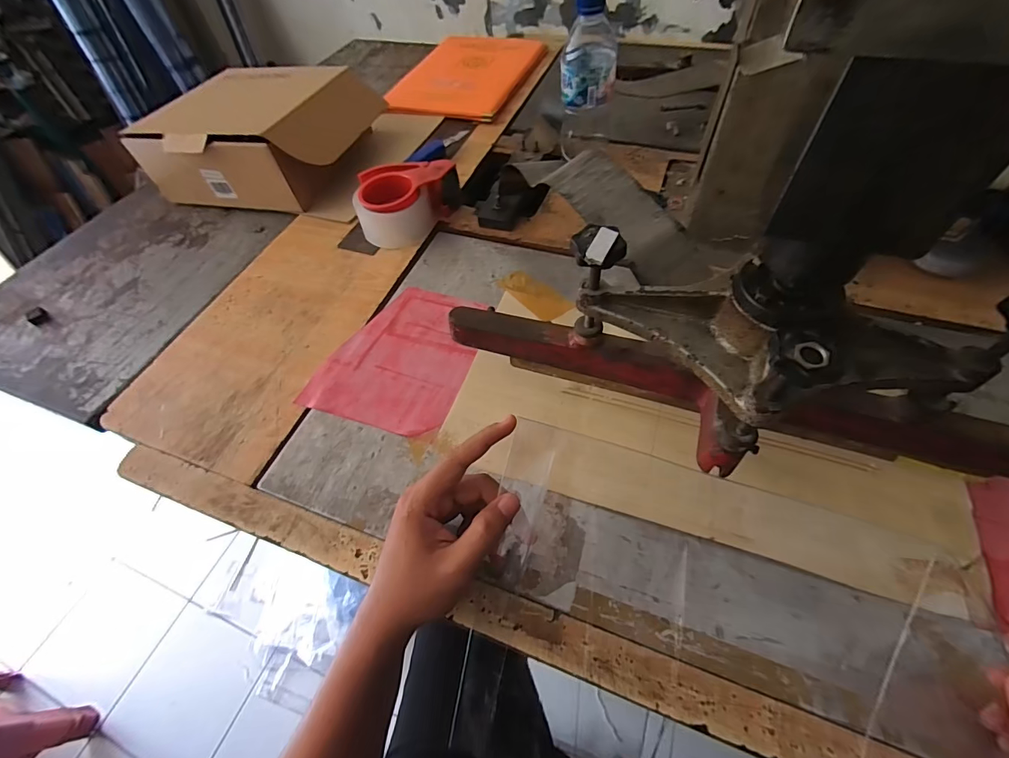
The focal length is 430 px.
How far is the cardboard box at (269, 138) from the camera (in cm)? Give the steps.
Edge pixels: (123, 130), (370, 128)
True size ≈ 40.0 cm
Apparent size = √((370 - 123)² + (130 - 128)²) = 247 px
Depth = focal length · true size / apparent size = 430 · 40.0 / 247 = 69.6 cm
